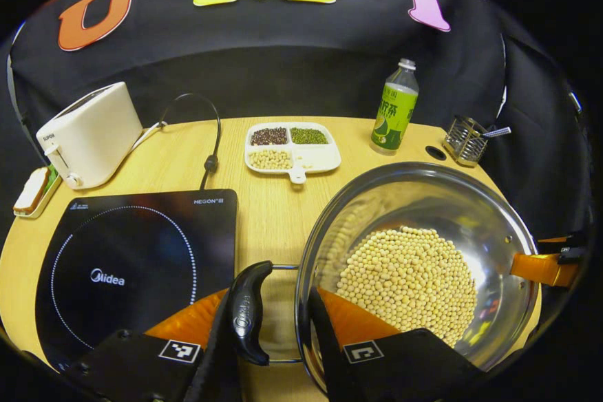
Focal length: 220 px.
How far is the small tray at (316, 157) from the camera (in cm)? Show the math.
Real size ~ 15.6 cm
Edges: (244, 153), (339, 153)
Apparent size = 339 - 244 = 95 px
Distance from the camera = focal length * real size / apparent size = 220 * 15.6 / 95 = 36.1 cm
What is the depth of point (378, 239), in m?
0.200
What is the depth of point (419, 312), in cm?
14.3
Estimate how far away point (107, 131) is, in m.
0.283
